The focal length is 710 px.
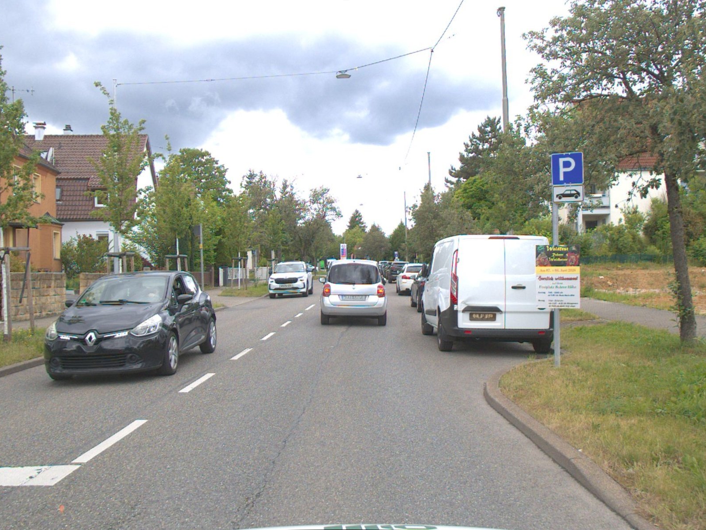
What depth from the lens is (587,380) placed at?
8.83m

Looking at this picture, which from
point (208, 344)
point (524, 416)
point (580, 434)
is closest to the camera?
point (580, 434)

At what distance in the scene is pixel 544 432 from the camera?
621 cm

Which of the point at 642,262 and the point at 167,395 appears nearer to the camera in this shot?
the point at 167,395

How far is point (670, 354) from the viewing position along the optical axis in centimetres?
1057

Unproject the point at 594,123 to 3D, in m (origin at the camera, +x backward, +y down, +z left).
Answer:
(-10.50, -1.97, -3.54)

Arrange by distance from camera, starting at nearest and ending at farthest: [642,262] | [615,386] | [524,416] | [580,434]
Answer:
[580,434] → [524,416] → [615,386] → [642,262]

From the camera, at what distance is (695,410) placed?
21.4 ft

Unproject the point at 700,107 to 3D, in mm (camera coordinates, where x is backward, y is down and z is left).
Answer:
(-6583, -1380, -3187)

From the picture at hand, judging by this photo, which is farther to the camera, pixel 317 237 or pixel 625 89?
pixel 317 237

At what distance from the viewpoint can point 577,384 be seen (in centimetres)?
857

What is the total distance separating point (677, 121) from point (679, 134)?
320 mm

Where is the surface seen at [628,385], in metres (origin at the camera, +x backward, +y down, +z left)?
(-8.32, 1.33, -3.19)

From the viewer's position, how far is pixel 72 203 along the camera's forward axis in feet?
152

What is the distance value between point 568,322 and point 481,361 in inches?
251

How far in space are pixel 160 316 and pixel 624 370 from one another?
629 cm

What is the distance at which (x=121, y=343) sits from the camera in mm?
9351

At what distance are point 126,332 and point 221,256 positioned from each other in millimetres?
38836

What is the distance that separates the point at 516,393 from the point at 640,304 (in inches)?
601

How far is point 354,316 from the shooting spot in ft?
55.2

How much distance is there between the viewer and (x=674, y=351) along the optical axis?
1065 cm

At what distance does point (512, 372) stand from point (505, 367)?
108 cm
